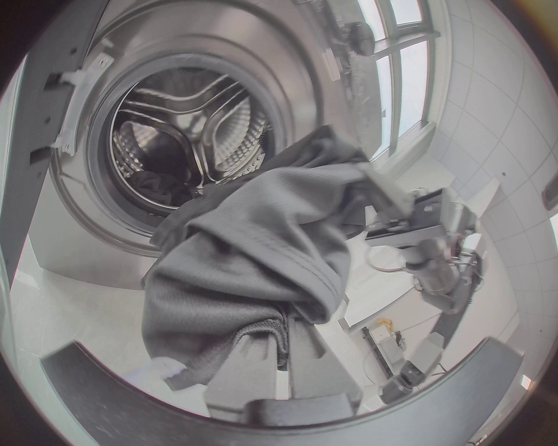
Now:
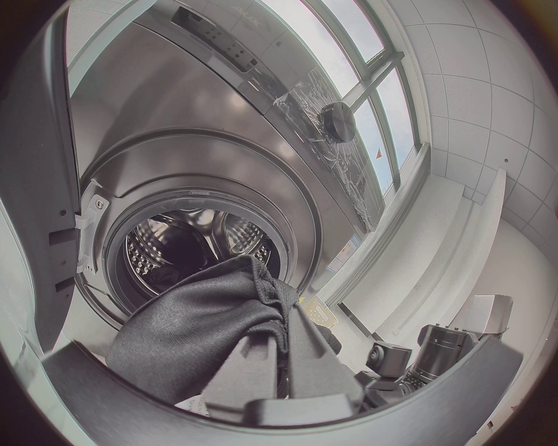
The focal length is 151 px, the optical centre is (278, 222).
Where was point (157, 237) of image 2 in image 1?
[139, 143]
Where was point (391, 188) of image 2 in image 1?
[386, 151]
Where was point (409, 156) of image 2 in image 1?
[412, 129]
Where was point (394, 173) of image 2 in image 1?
[392, 138]
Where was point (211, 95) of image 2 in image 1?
out of view
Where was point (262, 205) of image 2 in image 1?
[271, 86]
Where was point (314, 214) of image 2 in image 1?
[319, 115]
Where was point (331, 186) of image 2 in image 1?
[341, 92]
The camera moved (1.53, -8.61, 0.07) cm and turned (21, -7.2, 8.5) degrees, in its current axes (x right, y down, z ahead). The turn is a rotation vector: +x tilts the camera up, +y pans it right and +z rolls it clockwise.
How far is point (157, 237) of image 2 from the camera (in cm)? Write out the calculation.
Same point in image 1: (139, 143)
Lens distortion: too large to triangulate
Depth by eye ≈ 40.6 cm
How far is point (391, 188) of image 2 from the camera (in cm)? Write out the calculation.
Same point in image 1: (386, 151)
Lens distortion: too large to triangulate
Depth by eye ≈ 187.5 cm
